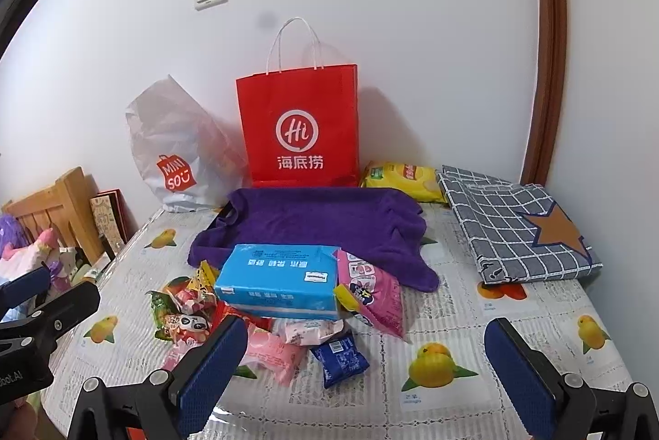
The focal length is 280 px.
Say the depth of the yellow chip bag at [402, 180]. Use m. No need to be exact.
0.57 metres
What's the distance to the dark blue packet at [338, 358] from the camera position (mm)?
274 millimetres
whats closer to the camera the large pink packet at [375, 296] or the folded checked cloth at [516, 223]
the large pink packet
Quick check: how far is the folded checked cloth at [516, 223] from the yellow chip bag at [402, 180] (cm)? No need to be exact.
25 centimetres
